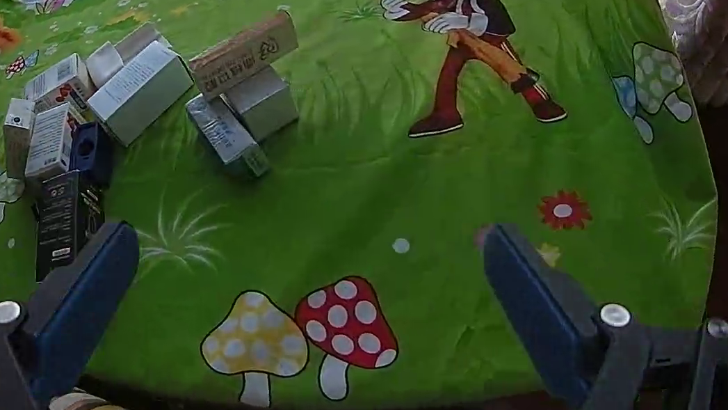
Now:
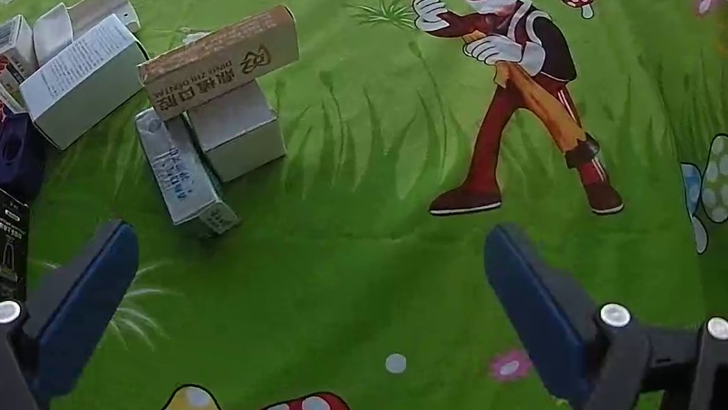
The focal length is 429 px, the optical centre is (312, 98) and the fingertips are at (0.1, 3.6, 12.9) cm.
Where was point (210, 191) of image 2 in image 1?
[249, 138]
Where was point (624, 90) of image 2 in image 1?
[556, 33]
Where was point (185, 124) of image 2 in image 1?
[223, 102]
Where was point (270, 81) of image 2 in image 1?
[280, 69]
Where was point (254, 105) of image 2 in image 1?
[272, 81]
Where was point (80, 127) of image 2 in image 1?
[140, 125]
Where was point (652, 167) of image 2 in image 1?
[584, 80]
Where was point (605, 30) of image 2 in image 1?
out of view
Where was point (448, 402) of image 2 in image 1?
[449, 271]
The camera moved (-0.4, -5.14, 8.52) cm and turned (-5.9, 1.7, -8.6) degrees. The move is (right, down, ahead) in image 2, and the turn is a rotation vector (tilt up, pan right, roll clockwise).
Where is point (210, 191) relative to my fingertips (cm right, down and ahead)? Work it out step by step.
Match in image 1: (249, 138)
Lens distortion: small
Corrected for the turn = (249, 138) rotated by (5.9, -1.7, 8.6) degrees = (234, 83)
Shift in y = 83 − 191 = -108 px
Pixels from centre = 83 − 98 = -15 px
Depth = (focal length × move down − pixels from centre × move ahead) ÷ shift = (429 × (-5.14) − (-15) × 8.52) ÷ (-108) = (-2205.06 − (-127.8)) ÷ (-108) = -2077.26 ÷ (-108) = 19.2 cm
Right of the camera ≈ -4.8 cm
Down from the camera ≈ 4.4 cm
Offset = (right, down, depth) − fingertips = (-4.8, 4.4, 19.2) − (0.1, 3.6, 12.9) = (-4.9, 0.8, 6.3) cm
Would closing now pinch that exact spot? no
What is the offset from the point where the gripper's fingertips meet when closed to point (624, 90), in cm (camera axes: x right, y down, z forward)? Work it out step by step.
Match in image 1: (556, 33)
Lens distortion: too large to triangulate
Estimated depth ≈ 22.7 cm
Right of the camera ≈ 20.5 cm
Down from the camera ≈ -0.5 cm
Offset = (right, down, depth) − fingertips = (20.5, -0.5, 22.7) − (0.1, 3.6, 12.9) = (20.4, -4.1, 9.8) cm
Would closing now pinch that exact spot? no
